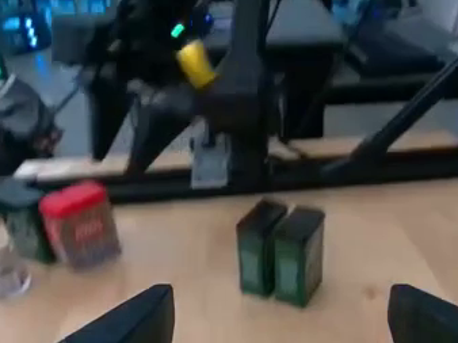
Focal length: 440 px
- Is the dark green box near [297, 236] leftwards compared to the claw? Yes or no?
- no
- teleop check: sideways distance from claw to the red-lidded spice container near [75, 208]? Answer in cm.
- left by 18.1 centimeters
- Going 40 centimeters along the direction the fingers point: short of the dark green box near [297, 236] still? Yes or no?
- no
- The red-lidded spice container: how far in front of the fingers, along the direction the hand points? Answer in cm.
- 33.8 centimeters
